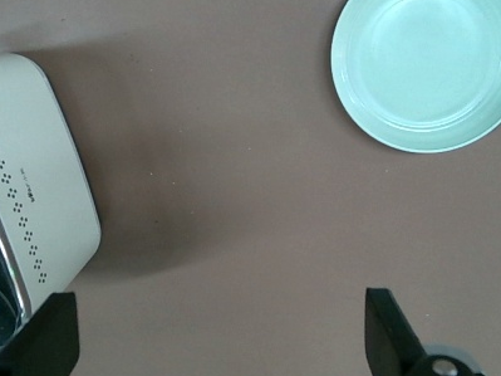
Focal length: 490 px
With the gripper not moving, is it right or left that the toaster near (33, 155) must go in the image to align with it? right
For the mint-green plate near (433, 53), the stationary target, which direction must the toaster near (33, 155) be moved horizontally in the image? right
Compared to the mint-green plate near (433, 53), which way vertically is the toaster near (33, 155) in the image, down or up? down
